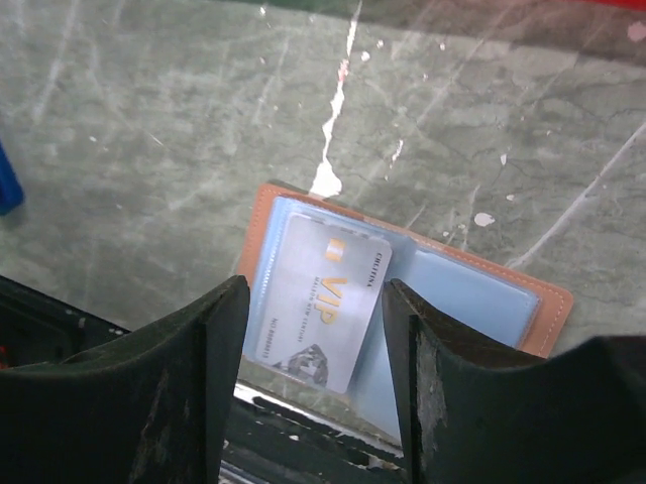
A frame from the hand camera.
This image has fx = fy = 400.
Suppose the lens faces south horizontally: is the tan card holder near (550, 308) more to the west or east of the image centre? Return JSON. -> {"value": "west"}
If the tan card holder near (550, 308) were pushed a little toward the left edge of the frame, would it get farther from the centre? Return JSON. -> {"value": "no"}
